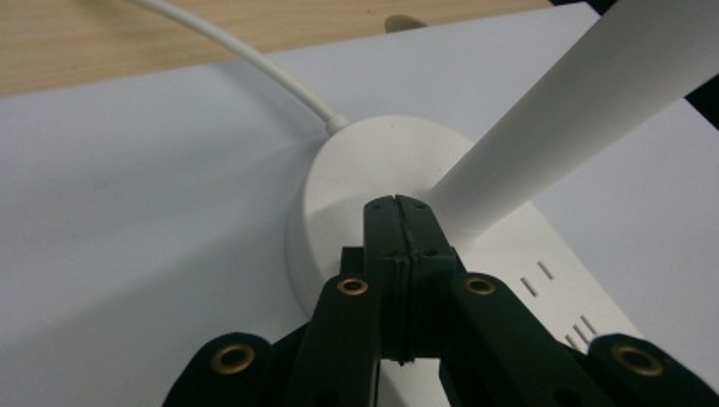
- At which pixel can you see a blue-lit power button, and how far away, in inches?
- This photo doesn't show any blue-lit power button.
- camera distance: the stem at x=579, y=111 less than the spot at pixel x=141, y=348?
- yes
